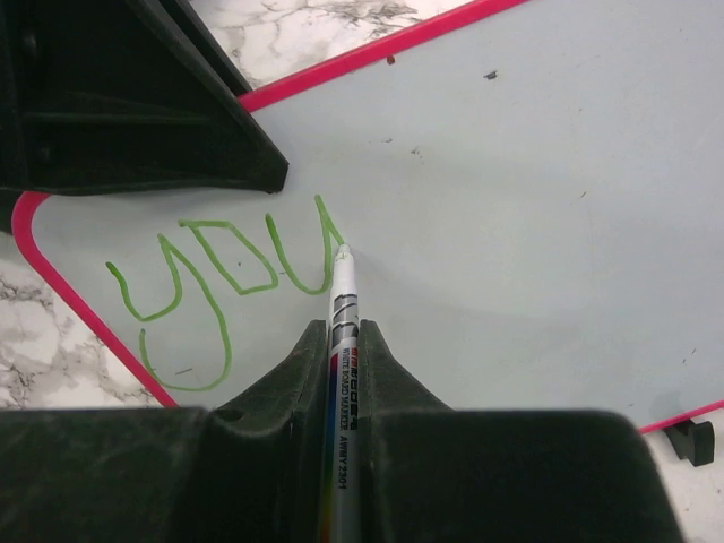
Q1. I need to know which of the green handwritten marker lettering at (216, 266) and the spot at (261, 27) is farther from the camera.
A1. the spot at (261, 27)

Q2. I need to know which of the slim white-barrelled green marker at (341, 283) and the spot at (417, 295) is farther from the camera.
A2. the spot at (417, 295)

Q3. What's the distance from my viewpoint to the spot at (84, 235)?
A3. 0.166 metres

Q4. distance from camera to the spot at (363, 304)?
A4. 0.205 metres

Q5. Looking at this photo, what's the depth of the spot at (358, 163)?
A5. 0.168 metres

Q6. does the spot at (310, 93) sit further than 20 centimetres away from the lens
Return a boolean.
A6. false

